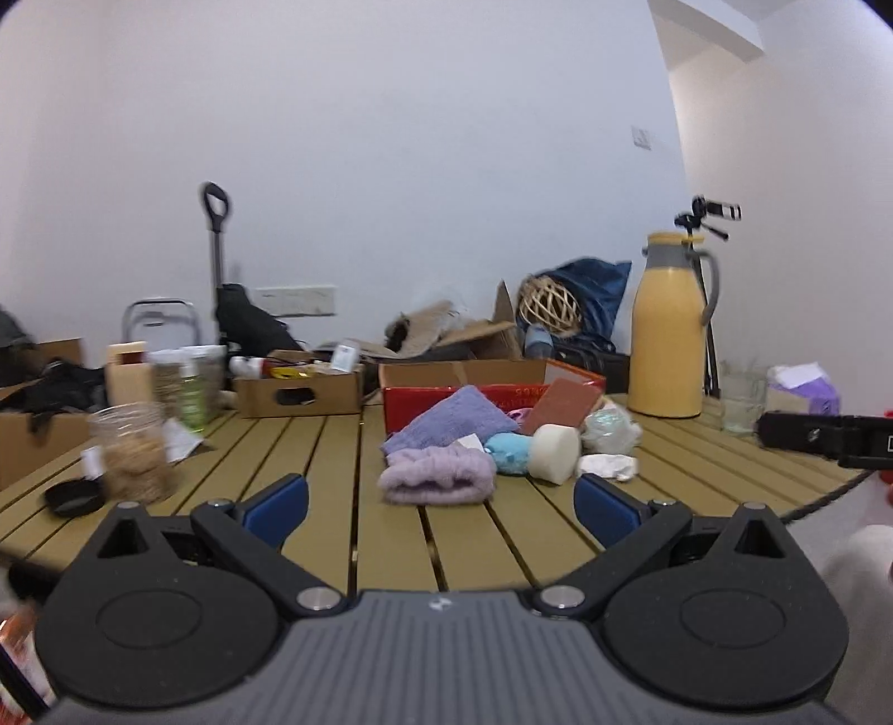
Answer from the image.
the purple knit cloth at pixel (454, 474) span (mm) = 102
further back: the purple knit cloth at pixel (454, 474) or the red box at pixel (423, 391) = red box
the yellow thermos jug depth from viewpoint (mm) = 595
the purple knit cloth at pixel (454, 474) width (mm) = 54
